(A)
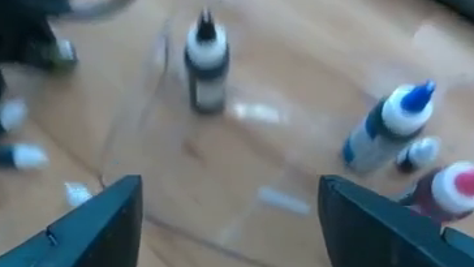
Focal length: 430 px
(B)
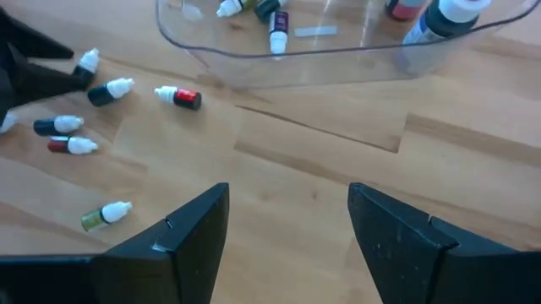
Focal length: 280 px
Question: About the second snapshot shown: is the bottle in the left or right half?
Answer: Left

